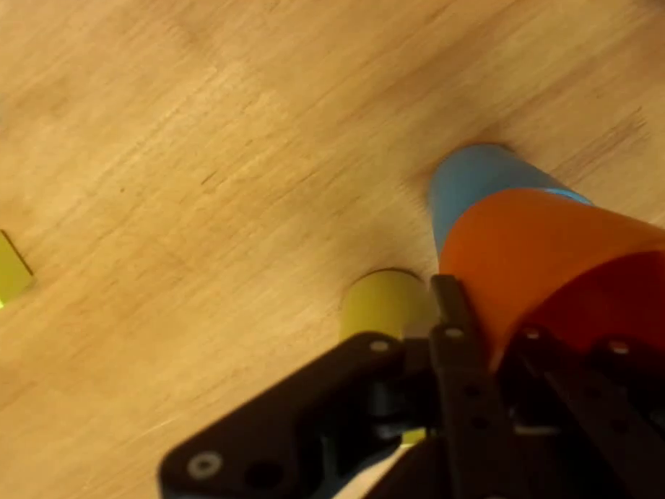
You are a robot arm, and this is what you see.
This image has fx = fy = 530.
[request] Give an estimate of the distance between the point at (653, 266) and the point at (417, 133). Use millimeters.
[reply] about 151 mm
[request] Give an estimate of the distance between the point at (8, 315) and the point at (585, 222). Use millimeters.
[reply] about 337 mm
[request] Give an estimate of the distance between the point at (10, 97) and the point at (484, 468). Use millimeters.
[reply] about 288 mm
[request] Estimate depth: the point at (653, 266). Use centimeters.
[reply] about 17 cm
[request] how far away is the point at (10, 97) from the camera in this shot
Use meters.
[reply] about 0.27 m
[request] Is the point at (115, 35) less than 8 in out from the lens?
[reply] nope
